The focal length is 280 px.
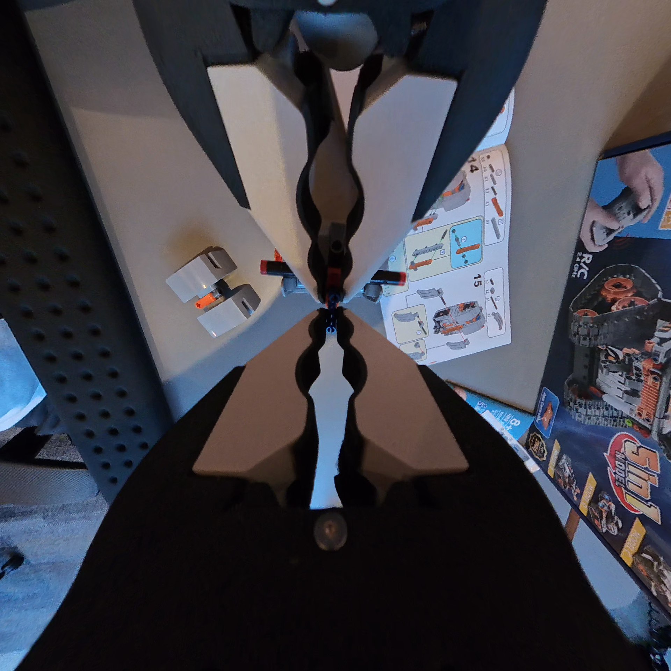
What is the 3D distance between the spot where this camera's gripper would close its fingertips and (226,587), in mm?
122

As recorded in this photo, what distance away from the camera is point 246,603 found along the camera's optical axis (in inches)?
1.66

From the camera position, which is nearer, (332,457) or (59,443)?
(332,457)

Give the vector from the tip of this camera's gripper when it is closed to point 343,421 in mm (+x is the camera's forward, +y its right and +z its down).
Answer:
(171, 11, 112)

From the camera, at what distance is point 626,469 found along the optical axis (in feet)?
0.74

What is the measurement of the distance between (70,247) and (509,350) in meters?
0.41

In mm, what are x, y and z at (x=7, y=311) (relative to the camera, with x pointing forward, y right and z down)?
(237, -276, -20)

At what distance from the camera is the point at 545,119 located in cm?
22.5

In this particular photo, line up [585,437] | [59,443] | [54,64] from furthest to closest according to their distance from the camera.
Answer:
[59,443] > [585,437] > [54,64]

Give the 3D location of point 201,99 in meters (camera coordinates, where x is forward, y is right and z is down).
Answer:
(0.078, -0.037, -0.066)

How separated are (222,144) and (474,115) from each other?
7.3 centimetres

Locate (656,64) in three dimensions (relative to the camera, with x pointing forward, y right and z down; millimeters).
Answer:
(216, 246, -208)

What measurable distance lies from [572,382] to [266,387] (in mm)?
314

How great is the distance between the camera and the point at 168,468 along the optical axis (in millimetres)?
64

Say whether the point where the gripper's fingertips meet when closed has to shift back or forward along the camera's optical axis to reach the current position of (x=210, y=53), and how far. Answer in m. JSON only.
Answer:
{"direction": "back", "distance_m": 0.083}

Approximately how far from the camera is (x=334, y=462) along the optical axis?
347 millimetres

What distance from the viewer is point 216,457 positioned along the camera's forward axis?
67mm

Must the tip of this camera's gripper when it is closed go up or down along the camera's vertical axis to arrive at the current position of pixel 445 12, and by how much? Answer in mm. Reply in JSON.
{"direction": "up", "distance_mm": 57}

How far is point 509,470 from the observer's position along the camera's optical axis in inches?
2.50

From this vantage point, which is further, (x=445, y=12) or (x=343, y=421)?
(x=343, y=421)

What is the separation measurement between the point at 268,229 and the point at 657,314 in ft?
0.88

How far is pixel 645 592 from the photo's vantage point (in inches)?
8.55

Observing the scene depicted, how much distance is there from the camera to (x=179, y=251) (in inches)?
9.69

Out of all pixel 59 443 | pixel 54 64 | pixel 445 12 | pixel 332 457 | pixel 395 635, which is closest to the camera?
pixel 395 635

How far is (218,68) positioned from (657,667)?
3566 mm

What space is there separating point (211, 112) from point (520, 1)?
0.255 ft

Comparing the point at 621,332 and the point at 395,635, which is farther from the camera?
the point at 621,332
